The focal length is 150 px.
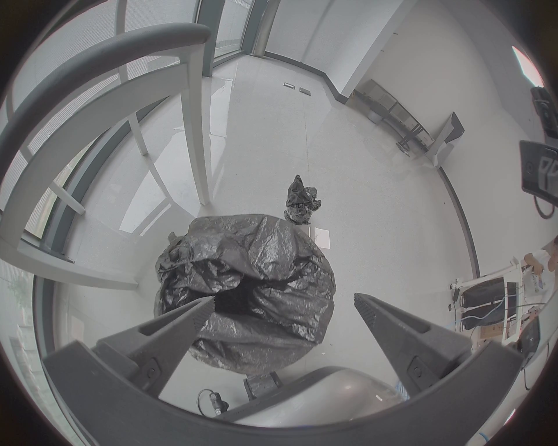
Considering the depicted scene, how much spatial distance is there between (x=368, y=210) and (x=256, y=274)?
0.708 metres

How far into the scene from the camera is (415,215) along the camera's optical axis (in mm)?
893

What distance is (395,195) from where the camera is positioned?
0.876 meters

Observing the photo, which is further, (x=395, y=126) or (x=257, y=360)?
(x=395, y=126)

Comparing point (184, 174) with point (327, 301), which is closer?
point (327, 301)

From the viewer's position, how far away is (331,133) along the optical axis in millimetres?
903

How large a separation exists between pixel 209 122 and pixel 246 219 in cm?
69.3

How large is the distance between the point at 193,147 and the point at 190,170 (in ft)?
0.937

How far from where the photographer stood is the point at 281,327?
0.183 meters

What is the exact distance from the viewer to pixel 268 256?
7.85 inches

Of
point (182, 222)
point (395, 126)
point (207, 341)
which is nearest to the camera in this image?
point (207, 341)

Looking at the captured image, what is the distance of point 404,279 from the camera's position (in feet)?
1.978

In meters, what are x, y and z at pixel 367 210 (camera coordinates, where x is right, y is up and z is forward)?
(0.445, 0.064, 0.690)

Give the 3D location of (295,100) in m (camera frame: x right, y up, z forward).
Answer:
(0.134, 0.983, 0.991)

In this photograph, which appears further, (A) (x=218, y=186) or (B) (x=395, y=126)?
(B) (x=395, y=126)

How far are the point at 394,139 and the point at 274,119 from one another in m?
1.864

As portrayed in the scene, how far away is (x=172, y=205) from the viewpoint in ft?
1.367

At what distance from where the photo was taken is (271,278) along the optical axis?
7.66 inches

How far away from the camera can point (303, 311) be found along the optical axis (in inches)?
7.63

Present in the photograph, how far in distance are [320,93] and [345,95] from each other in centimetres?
29.9

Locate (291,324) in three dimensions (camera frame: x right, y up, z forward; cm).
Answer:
(1.8, -14.3, 18.8)

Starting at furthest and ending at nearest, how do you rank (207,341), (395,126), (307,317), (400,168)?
(395,126)
(400,168)
(307,317)
(207,341)

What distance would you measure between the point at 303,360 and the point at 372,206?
0.751m
